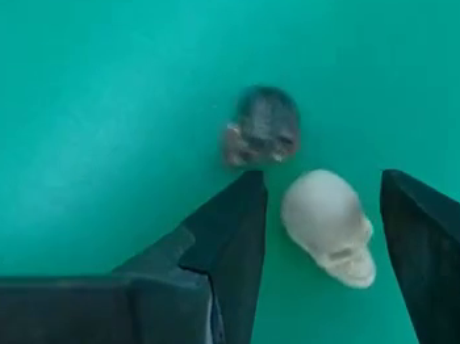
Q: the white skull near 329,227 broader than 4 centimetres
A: no
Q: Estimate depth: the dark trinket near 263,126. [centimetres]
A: 11.2 centimetres
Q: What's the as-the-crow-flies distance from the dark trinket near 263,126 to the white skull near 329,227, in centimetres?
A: 3.1 centimetres
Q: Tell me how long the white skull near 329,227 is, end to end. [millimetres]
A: 32 millimetres
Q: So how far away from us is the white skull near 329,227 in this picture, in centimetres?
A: 10.4 centimetres
